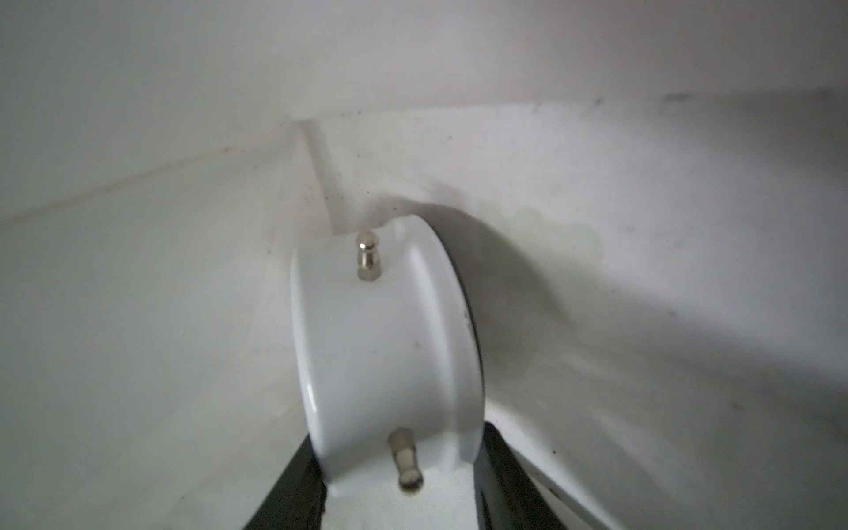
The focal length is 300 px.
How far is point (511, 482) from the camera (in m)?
0.067
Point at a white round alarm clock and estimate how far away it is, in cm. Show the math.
Location: (385, 349)
Edges: (298, 372), (475, 337)
Apparent size = sqrt((475 - 298)^2 + (372 - 337)^2) = 180 px
Physical size ≈ 4.6 cm
Distance from the camera = focal length * physical size / apparent size = 300 * 4.6 / 180 = 7.7 cm
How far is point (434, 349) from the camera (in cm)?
7.8
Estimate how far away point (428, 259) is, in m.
0.081
